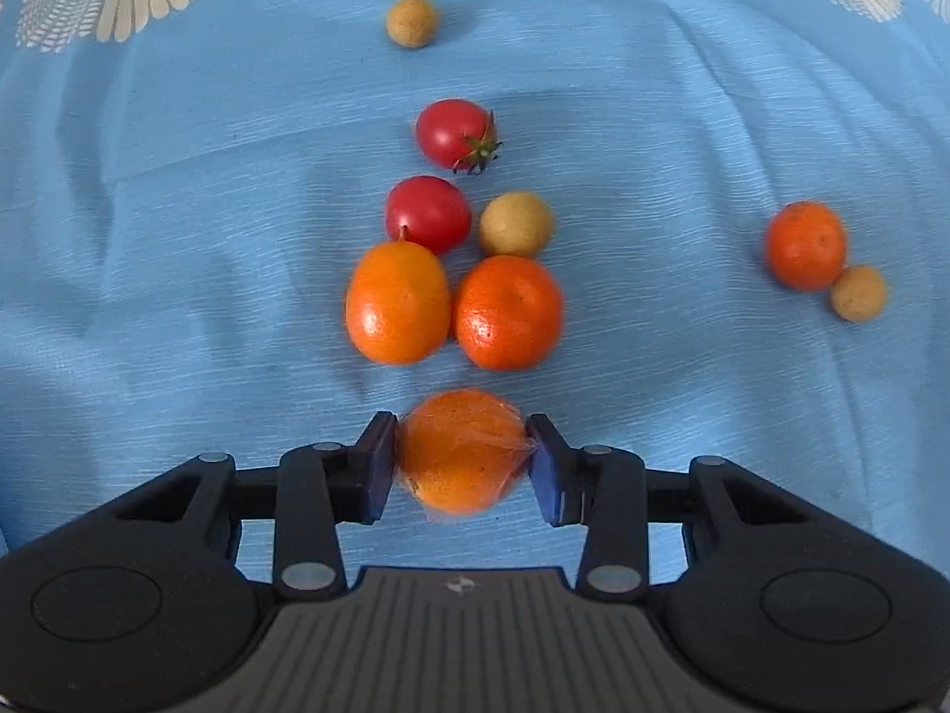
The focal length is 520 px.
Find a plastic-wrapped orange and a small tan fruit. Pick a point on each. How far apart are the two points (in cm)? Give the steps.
Plastic-wrapped orange: at (462, 451), depth ≈ 12.7 cm
Small tan fruit: at (516, 224), depth ≈ 17.6 cm
Offset in the image plane ≈ 6.6 cm
Depth offset = 17.6 − 12.7 = 4.9 cm
Total distance = √(offset in the image plane² + depth offset²) = √(6.6² + 4.9²) = 8.2 cm
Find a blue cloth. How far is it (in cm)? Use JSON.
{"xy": [130, 251], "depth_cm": 19.0}
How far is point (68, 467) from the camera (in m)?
0.153
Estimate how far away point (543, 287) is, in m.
0.163
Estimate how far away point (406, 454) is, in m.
0.133
